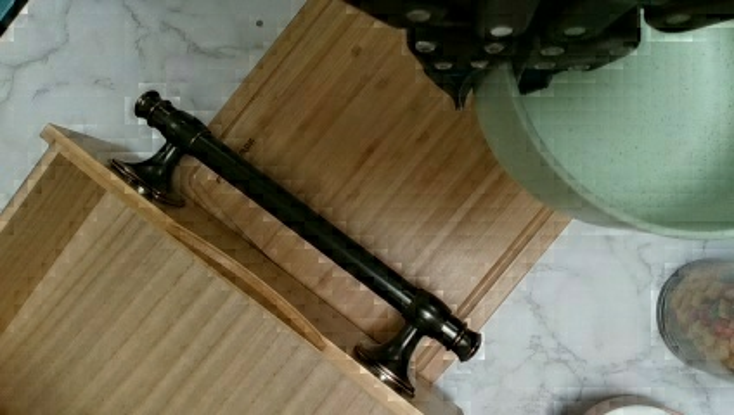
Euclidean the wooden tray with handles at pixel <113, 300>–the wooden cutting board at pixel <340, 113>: 10.0 inches
